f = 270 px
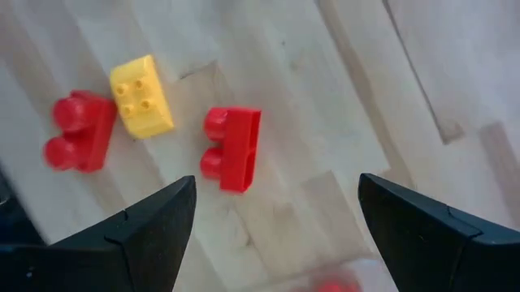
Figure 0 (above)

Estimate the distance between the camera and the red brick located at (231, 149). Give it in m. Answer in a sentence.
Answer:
The depth at the red brick located at (231, 149) is 0.193m.
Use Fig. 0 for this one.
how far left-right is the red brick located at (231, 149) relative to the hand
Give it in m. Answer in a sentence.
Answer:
The left/right gap between the gripper fingers and the red brick located at (231, 149) measures 0.031m to the left.
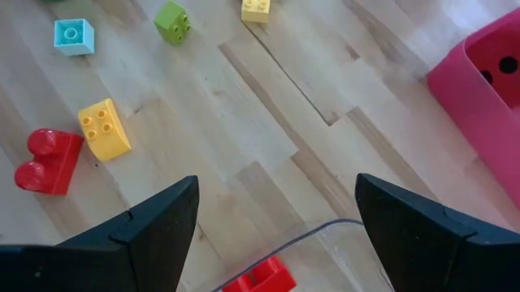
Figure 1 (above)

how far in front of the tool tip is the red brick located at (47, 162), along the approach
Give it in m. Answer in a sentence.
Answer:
The approach-axis offset between the TCP and the red brick located at (47, 162) is 0.135m.
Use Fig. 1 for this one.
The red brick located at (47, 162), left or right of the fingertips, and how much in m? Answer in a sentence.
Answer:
In the left-right direction, the red brick located at (47, 162) is displaced from the claw by 0.215m to the left.
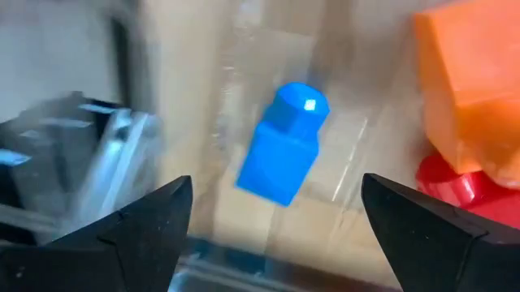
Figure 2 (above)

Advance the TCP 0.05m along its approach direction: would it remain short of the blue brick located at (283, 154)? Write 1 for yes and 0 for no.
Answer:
0
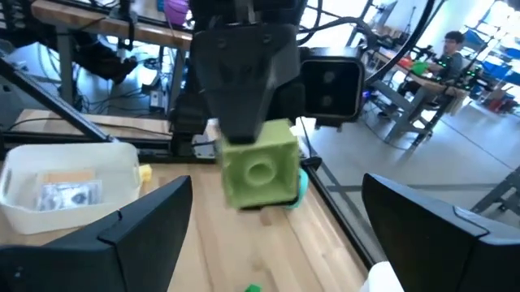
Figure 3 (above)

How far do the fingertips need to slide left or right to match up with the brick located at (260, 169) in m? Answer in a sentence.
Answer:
The side offset from the fingertips to the brick located at (260, 169) works out to 0.010m to the left.
